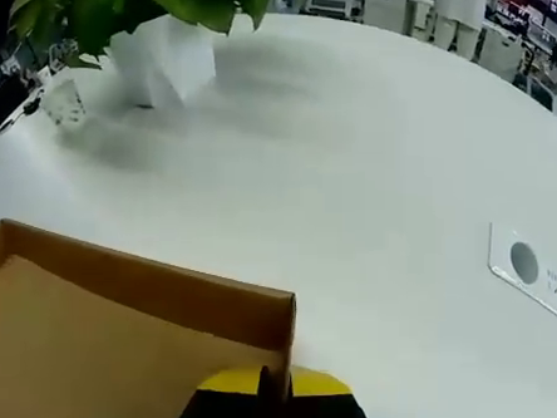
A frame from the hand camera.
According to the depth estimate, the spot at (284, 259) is 178 millimetres from the camera.
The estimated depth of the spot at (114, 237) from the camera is 198 millimetres.
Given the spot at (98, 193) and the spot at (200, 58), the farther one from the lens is the spot at (200, 58).
